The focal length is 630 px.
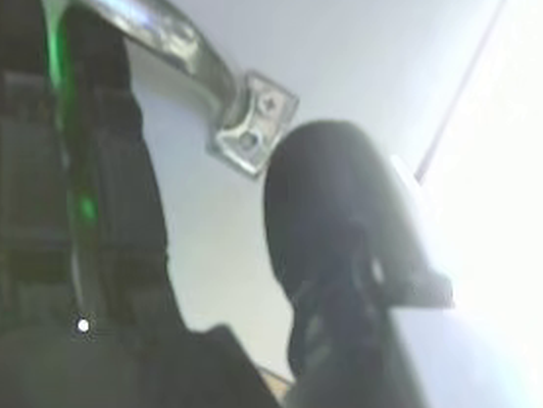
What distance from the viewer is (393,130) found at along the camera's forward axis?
0.740 feet

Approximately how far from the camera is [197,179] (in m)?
0.201

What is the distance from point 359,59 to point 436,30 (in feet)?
0.103

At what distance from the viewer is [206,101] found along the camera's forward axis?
0.202m

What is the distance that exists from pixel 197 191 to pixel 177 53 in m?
0.043

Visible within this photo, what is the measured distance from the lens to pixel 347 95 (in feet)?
0.722

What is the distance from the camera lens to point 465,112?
0.772 feet

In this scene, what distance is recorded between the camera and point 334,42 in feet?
0.718

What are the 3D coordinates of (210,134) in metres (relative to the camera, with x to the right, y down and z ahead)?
(-0.020, -0.022, 0.202)

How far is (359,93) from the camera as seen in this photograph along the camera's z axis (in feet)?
0.727

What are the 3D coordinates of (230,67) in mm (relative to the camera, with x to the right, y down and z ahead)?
(-14, -44, 205)

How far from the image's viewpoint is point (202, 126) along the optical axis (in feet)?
0.661

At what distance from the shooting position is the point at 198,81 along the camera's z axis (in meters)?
0.195

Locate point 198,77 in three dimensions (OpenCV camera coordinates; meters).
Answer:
(-0.022, -0.039, 0.194)
